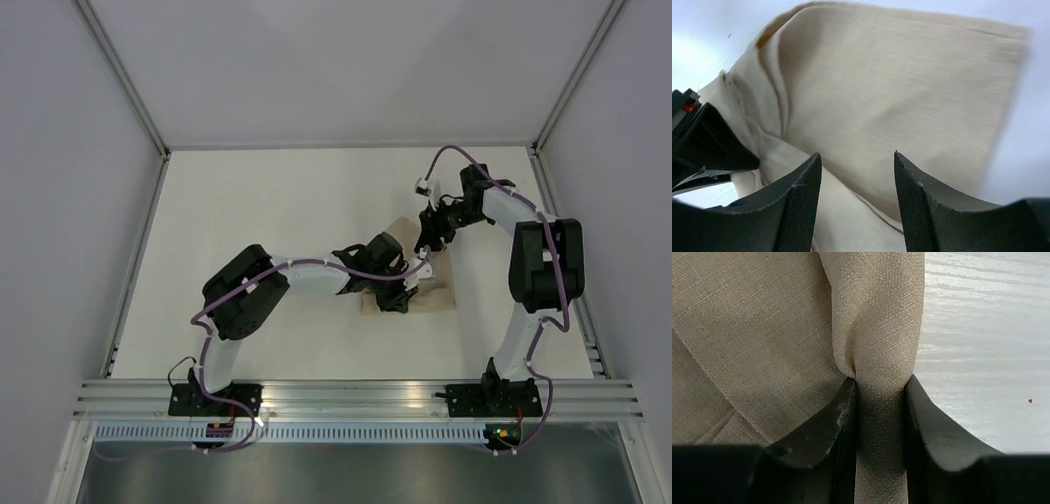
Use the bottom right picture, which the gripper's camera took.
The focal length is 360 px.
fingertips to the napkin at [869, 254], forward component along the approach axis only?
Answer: To be level with the napkin at [869, 254], the gripper must still advance 2.7 cm.
